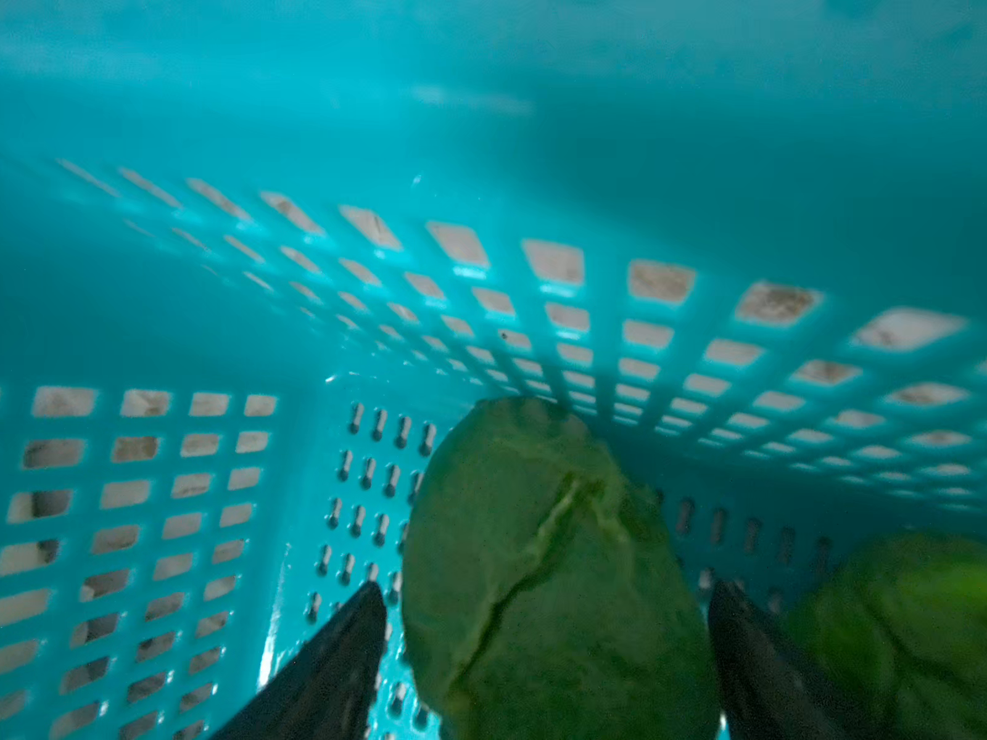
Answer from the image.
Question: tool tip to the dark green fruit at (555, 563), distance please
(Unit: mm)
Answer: approximately 19 millimetres

